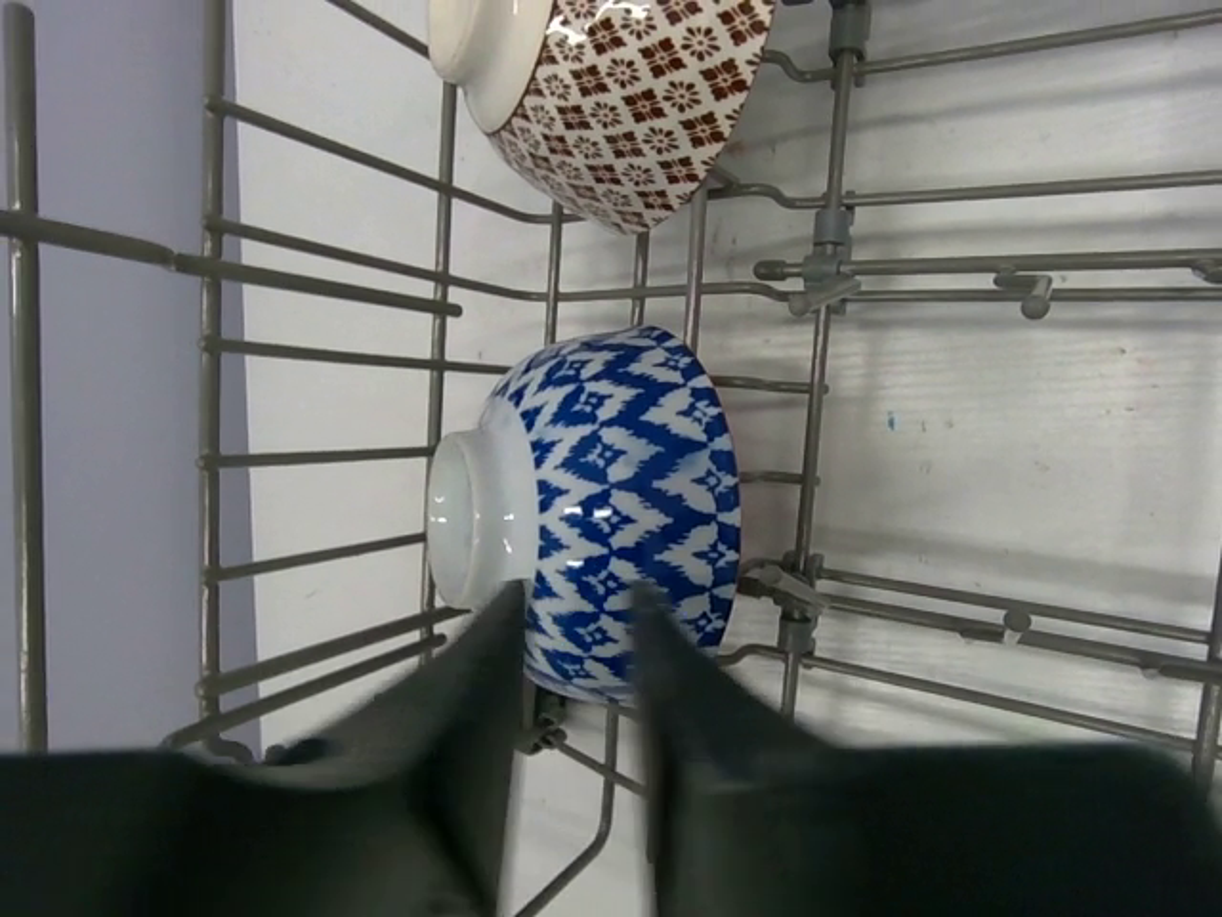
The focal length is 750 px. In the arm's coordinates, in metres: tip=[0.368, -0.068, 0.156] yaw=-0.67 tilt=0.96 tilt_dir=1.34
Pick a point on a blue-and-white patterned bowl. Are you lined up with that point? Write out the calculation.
Blue-and-white patterned bowl: at (611, 507)
Where the gripper would land if lowered straight down: (789, 532)
Gap right in the picture ~ -0.007 m
Gap up in the picture ~ 0.015 m
Picture right, in the arm's axes = (cos(yaw), sin(yaw)) = (cos(-0.67), sin(-0.67)) = (0.784, -0.621)
Picture up, in the arm's axes = (-sin(yaw), cos(yaw)) = (0.621, 0.784)
Move = gap right * picture right + gap up * picture up = -0.007 * (0.784, -0.621) + 0.015 * (0.621, 0.784) = (0.004, 0.016) m
New position = tip + move = (0.368, -0.068) + (0.004, 0.016) = (0.372, -0.052) m
Distance to move = sqrt(0.004**2 + 0.016**2) = 0.016 m
Lined up (within 0.02 m)? 0.016 < 0.02, so yes
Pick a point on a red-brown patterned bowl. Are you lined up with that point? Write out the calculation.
Red-brown patterned bowl: at (621, 86)
Where the gripper would land if lowered straight down: (789, 532)
Gap right in the picture ~ -0.007 m
Gap up in the picture ~ 0.114 m
Picture right, in the arm's axes = (cos(yaw), sin(yaw)) = (cos(-0.67), sin(-0.67)) = (0.784, -0.621)
Picture up, in the arm's axes = (-sin(yaw), cos(yaw)) = (0.621, 0.784)
Move = gap right * picture right + gap up * picture up = -0.007 * (0.784, -0.621) + 0.114 * (0.621, 0.784) = (0.065, 0.094) m
New position = tip + move = (0.368, -0.068) + (0.065, 0.094) = (0.433, 0.026) m
Distance to move = sqrt(0.065**2 + 0.094**2) = 0.114 m
Lined up (within 0.02 m)? 0.114 >= 0.02, so no
